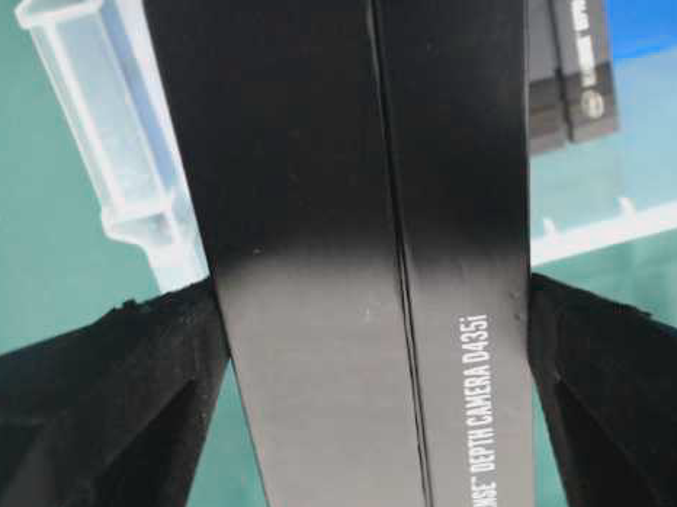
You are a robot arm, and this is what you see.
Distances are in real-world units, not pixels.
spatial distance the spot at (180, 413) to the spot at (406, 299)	0.04 m.
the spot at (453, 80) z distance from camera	0.13 m.
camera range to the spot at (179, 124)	0.13 m.
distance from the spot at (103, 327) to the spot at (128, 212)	0.20 m.
